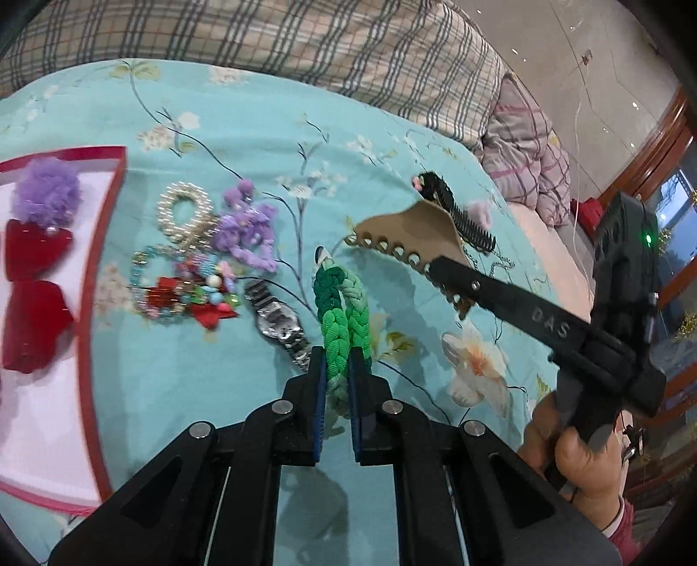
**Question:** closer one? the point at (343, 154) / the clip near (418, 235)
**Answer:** the clip near (418, 235)

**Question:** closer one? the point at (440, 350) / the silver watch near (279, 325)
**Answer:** the silver watch near (279, 325)

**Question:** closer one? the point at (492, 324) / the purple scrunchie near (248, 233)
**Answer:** the purple scrunchie near (248, 233)

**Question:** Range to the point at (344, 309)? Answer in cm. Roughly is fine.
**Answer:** 13 centimetres

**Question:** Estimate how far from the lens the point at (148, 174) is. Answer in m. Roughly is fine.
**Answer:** 0.20 metres

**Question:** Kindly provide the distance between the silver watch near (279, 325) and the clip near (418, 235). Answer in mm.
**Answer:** 124 millimetres

